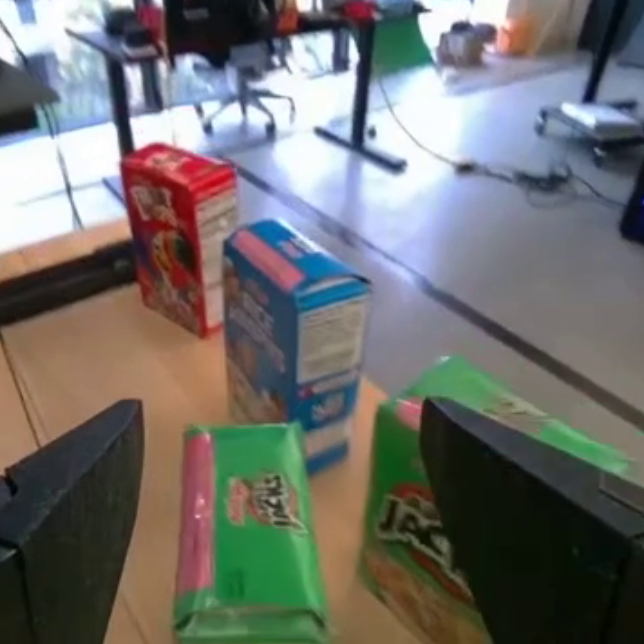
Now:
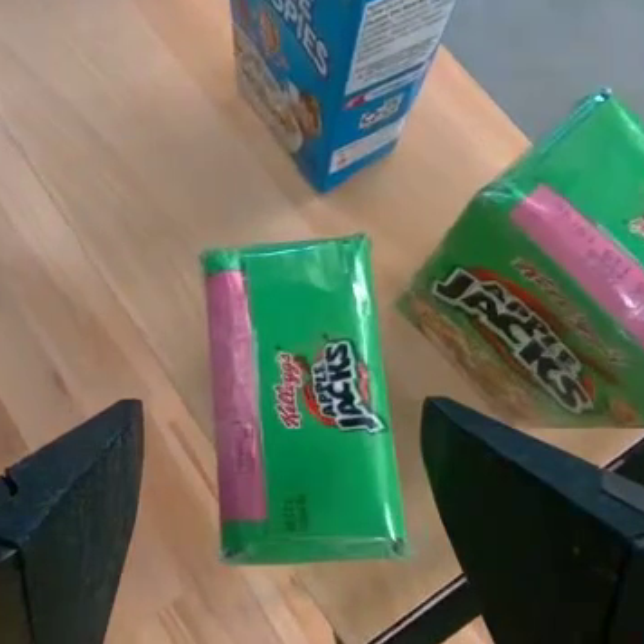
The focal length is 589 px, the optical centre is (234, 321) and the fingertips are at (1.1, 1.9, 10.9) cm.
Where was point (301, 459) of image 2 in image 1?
[242, 544]
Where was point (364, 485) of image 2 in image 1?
[290, 567]
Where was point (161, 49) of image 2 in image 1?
[176, 389]
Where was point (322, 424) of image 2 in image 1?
[260, 523]
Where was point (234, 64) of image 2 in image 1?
[227, 395]
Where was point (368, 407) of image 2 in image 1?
[295, 516]
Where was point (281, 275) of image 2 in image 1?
[237, 437]
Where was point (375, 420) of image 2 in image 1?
[300, 525]
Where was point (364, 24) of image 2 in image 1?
[302, 327]
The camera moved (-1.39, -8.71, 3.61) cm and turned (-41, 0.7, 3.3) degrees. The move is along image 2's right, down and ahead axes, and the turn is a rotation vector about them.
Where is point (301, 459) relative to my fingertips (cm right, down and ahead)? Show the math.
Match in image 1: (242, 544)
Lens distortion: small
Without the rotation = (242, 544) rotated by (41, -0.7, -3.3) degrees = (235, 103)
Shift in y = 103 - 459 = -356 px
Pixels from centre = 103 - 321 = -218 px
Depth = (focal length * move down - pixels from centre * move ahead) / shift = (589 * (-8.71) - (-218) * 3.61) / (-356) = (-5130.19 - (-786.98)) / (-356) = -4343.21 / (-356) = 12.2 cm
Right of the camera = (x - centre x) * depth / focal length = (301 - 234) * 12.2 / 589 = 1.4 cm
Down from the camera = (y - centre y) * depth / focal length = (459 - 321) * 12.2 / 589 = 2.9 cm
From the fingertips = (right, down, depth) - fingertips = (1.4, 2.9, 12.2) - (1.1, 1.9, 10.9) = (0.3, 1.0, 1.3) cm
Would the fingertips close on that exact spot? maybe
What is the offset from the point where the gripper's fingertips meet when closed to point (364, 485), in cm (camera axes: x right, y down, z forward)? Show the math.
Match in image 1: (290, 567)
Lens distortion: small
Without the rotation = (290, 567) rotated by (41, -0.7, -3.3) degrees = (282, 123)
Shift in y = 123 - 485 = -362 px
Pixels from centre = 123 - 321 = -198 px
Depth = (focal length * move down - pixels from centre * move ahead) / shift = (589 * (-8.71) - (-198) * 3.61) / (-362) = (-5130.19 - (-714.78)) / (-362) = -4415.41 / (-362) = 12.2 cm
Right of the camera = (x - centre x) * depth / focal length = (364 - 234) * 12.2 / 589 = 2.7 cm
Down from the camera = (y - centre y) * depth / focal length = (485 - 321) * 12.2 / 589 = 3.4 cm
From the fingertips = (right, down, depth) - fingertips = (2.7, 3.4, 12.2) - (1.1, 1.9, 10.9) = (1.6, 1.5, 1.3) cm
Would the fingertips close on that exact spot? no
